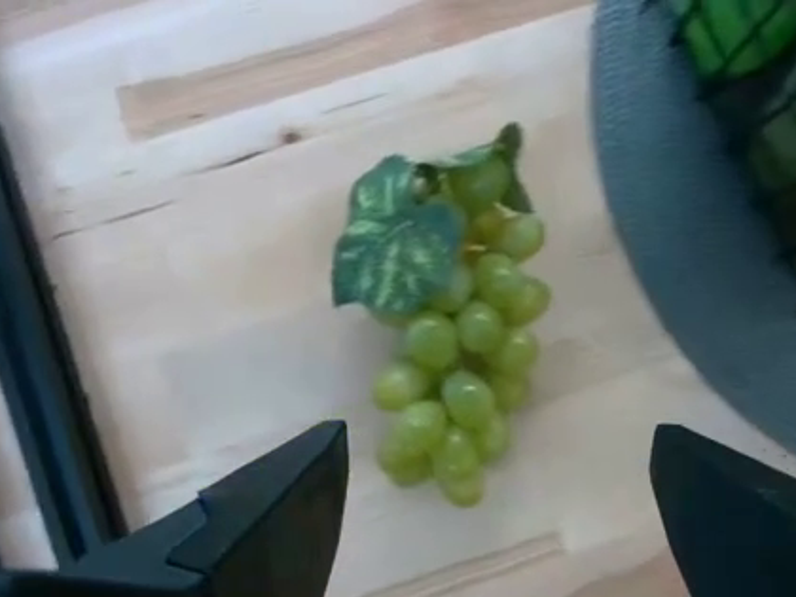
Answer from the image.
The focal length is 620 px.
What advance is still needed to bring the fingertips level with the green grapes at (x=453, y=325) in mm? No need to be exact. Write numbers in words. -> one hundred five millimetres
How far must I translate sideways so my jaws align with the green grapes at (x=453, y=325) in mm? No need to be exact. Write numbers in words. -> twelve millimetres left
